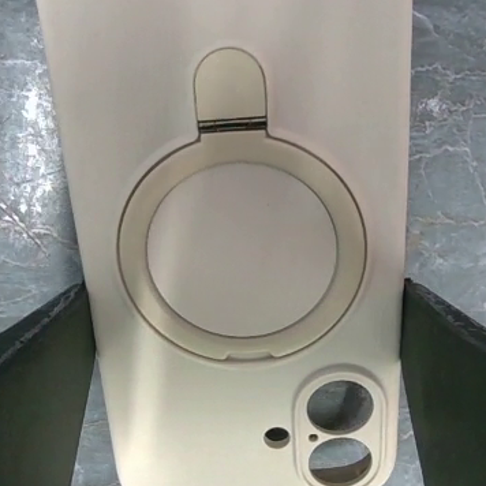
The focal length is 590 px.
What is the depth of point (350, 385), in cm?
14.6
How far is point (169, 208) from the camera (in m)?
0.12
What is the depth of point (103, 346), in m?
0.14
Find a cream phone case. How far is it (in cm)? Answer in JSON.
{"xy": [224, 2], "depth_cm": 11.1}
